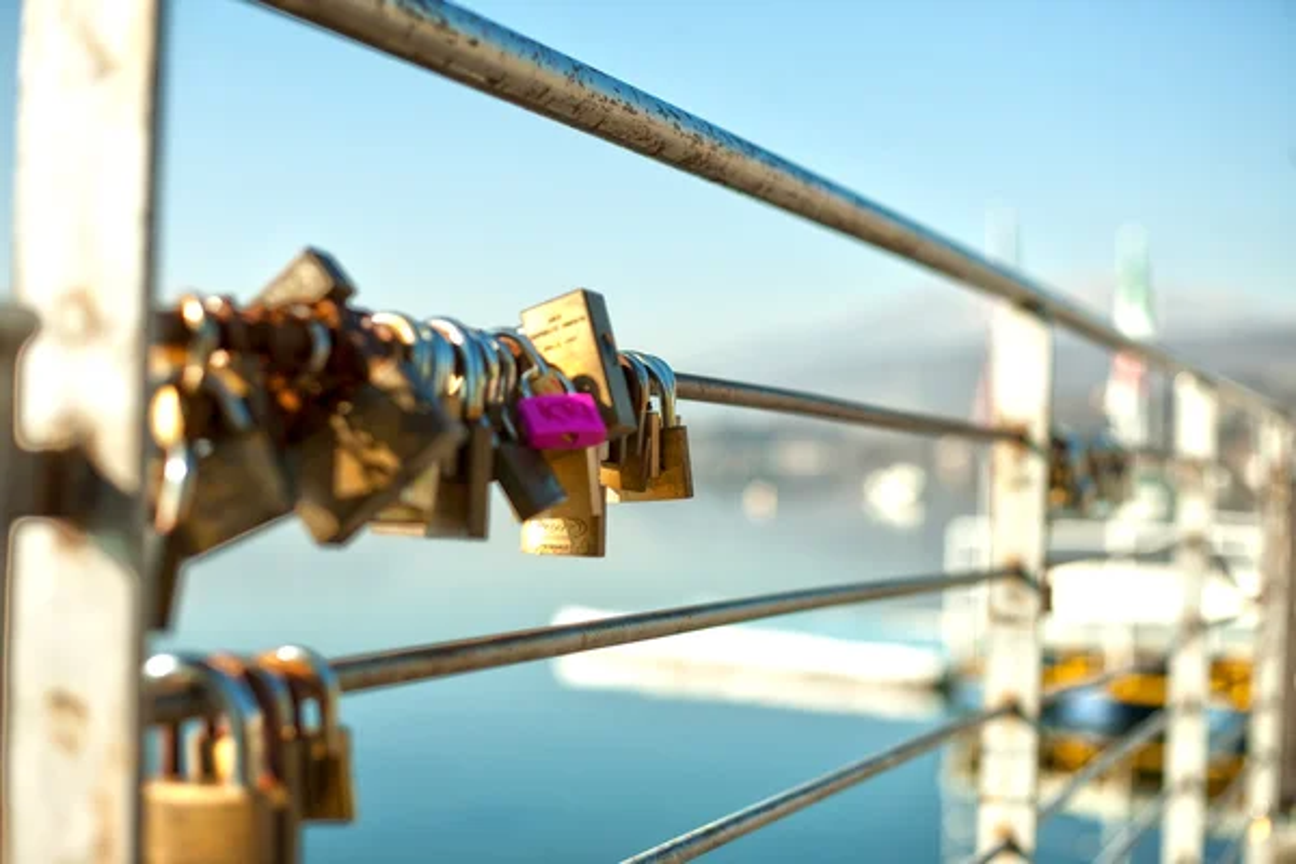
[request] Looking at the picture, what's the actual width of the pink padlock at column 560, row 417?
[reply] 4.2 cm
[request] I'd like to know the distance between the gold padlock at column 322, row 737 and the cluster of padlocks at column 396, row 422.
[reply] 12.5 cm or so.
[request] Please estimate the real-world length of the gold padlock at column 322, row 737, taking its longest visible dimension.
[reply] 6.6 cm, roughly.
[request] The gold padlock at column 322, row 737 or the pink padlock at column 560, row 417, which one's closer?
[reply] The gold padlock is closest.
